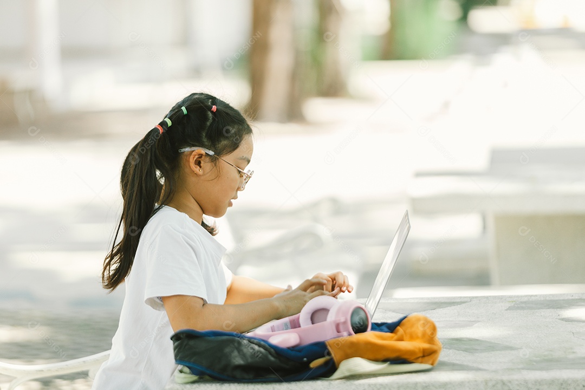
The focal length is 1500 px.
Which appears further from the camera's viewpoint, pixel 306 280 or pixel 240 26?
pixel 240 26

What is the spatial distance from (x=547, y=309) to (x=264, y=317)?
3.20ft

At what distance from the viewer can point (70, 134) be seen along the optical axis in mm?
25219

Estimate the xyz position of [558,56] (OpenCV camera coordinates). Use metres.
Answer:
(5.67, -2.95, 32.03)

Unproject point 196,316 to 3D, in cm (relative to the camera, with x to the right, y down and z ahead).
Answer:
(-19, 24, 295)

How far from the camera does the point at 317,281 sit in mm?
3385

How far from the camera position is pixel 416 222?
44.7 ft

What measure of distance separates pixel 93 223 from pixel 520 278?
6.44 meters

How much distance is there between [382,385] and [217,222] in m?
5.06

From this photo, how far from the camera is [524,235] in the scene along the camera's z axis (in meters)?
8.62

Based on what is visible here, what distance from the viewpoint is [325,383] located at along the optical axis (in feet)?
8.75

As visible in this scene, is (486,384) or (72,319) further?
(72,319)

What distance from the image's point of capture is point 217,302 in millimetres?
3367

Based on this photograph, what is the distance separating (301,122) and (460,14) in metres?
11.7

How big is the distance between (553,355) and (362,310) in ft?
1.31

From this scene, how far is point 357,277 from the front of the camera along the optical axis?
30.1 feet

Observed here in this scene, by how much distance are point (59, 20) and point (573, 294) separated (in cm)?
3621

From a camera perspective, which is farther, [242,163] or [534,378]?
[242,163]

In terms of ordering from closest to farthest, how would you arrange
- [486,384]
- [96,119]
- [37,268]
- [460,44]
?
[486,384], [37,268], [96,119], [460,44]

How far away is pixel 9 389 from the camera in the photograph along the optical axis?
4391 millimetres

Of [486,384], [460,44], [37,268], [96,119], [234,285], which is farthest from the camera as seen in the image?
[460,44]

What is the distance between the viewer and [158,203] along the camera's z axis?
3406 millimetres

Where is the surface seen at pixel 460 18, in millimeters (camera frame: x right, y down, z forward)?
(3919, -4121, 34969)
